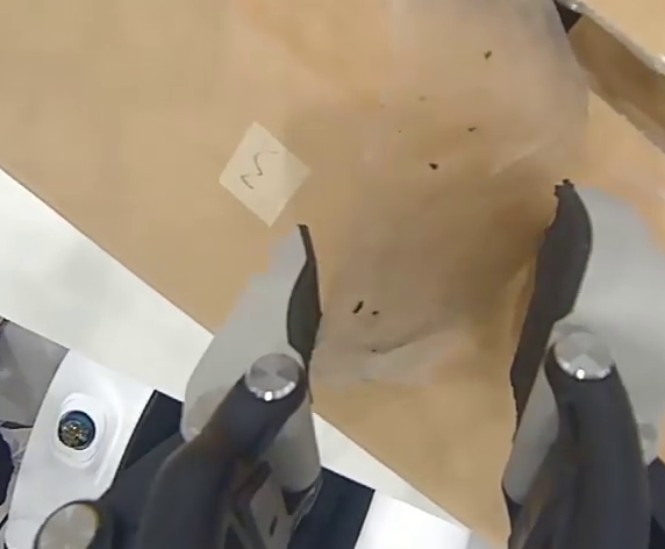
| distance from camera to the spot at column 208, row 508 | 8 cm. |
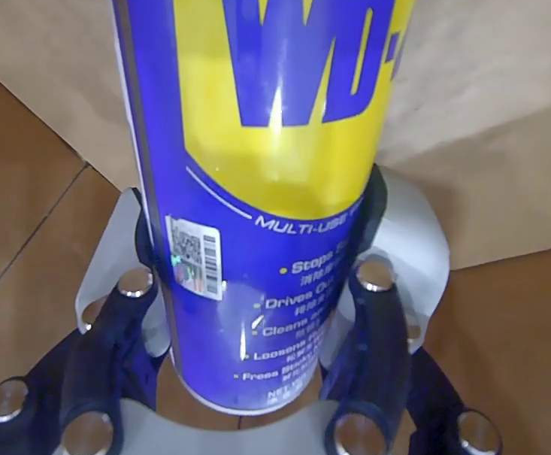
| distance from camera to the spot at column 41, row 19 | 11 cm. |
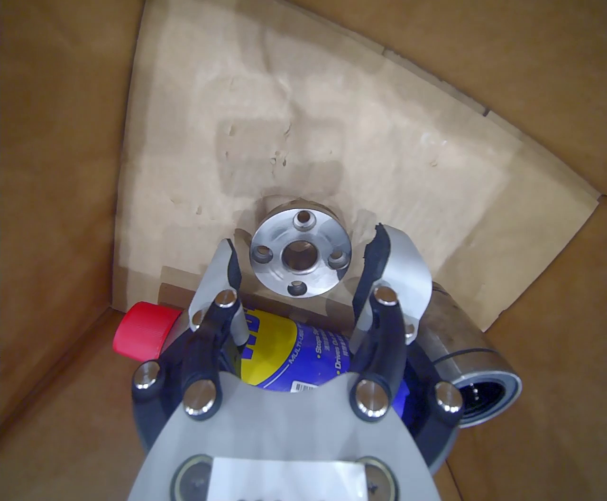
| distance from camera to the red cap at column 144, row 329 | 12 cm. |
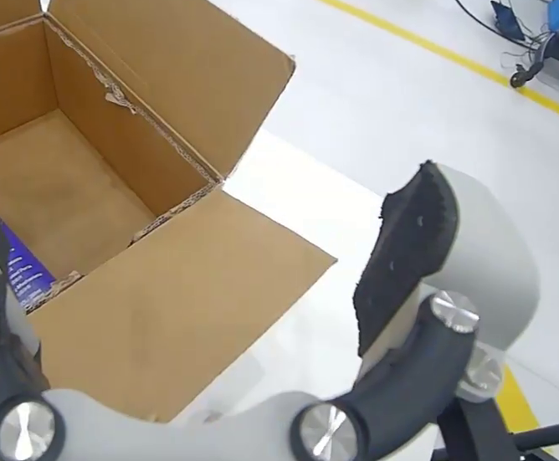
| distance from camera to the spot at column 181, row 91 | 34 cm. |
